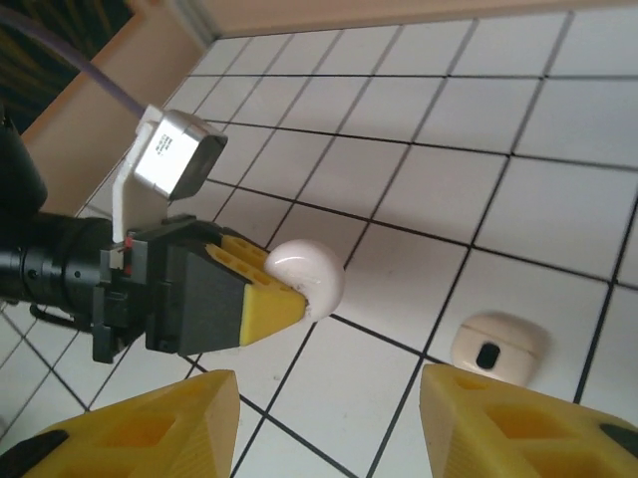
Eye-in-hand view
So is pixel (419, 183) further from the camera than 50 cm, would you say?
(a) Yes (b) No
b

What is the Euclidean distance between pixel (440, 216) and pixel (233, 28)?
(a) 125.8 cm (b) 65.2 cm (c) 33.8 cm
b

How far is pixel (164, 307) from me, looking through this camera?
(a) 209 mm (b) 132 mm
a

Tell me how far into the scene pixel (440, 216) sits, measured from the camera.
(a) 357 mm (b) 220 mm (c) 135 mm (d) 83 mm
a

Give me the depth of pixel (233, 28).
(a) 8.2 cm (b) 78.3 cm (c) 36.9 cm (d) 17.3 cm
b

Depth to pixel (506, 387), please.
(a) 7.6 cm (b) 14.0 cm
a

